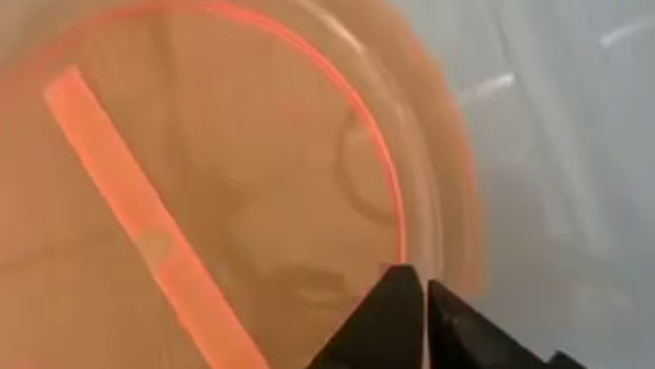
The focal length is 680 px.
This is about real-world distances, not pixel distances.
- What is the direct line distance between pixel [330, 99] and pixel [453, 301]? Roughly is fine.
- ~8 cm
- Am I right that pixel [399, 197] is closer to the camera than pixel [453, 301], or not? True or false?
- false
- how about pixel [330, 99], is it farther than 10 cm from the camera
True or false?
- true
